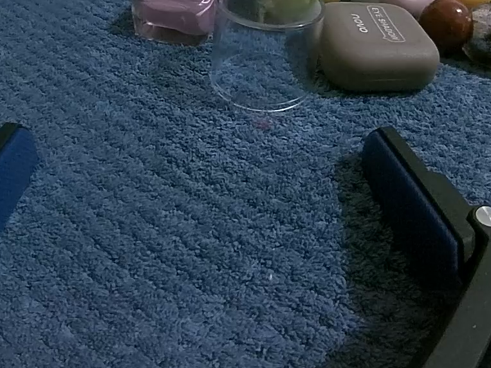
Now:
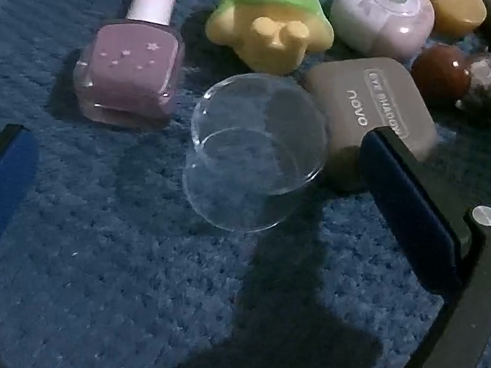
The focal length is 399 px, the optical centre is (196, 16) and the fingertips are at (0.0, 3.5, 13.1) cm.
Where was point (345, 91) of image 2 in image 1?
[349, 14]
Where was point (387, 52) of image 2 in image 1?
[392, 2]
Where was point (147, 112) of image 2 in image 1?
[187, 29]
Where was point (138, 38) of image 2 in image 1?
out of view
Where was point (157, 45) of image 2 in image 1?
out of view
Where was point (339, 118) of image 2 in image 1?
[342, 28]
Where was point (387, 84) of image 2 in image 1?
[387, 13]
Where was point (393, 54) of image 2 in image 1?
[397, 4]
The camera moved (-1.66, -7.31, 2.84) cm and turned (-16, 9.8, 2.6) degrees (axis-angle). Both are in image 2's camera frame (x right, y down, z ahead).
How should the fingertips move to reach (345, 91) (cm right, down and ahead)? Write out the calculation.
Match in image 1: (349, 14)
Lens distortion: large, but it mostly cancels out here
With the camera's turn undone = (349, 14) rotated by (16, -9.8, -2.6) degrees = (276, -103)
Parallax in y = -103 - 91 = -194 px
Pixels from centre = -103 - 16 = -119 px
Depth = (focal length * move down - pixels from centre * move ahead) / parallax = (399 * (-7.31) - (-119) * 2.84) / (-194) = (-2916.69 - (-337.96)) / (-194) = -2578.73 / (-194) = 13.3 cm
Right of the camera ~ 5.3 cm
Down from the camera ~ 2.7 cm
From the fingertips = (right, down, depth) - fingertips = (5.3, 2.7, 13.3) - (0.0, 3.5, 13.1) = (5.3, -0.8, 0.2) cm
Would closing now pinch that exact spot? no
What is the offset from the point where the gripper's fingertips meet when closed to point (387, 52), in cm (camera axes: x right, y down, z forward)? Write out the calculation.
Match in image 1: (392, 2)
Lens distortion: large, but it mostly cancels out here
With the camera's turn undone = (392, 2) rotated by (16, -9.8, -2.6) degrees = (317, -116)
Parallax in y = -116 - 52 = -168 px
Pixels from centre = -116 - 16 = -132 px
Depth = (focal length * move down - pixels from centre * move ahead) / parallax = (399 * (-7.31) - (-132) * 2.84) / (-168) = (-2916.69 - (-374.88)) / (-168) = -2541.81 / (-168) = 15.1 cm
Right of the camera ~ 7.9 cm
Down from the camera ~ 1.5 cm
From the fingertips = (right, down, depth) - fingertips = (7.9, 1.5, 15.1) - (0.0, 3.5, 13.1) = (7.9, -2.0, 2.0) cm
Would closing now pinch that exact spot? no
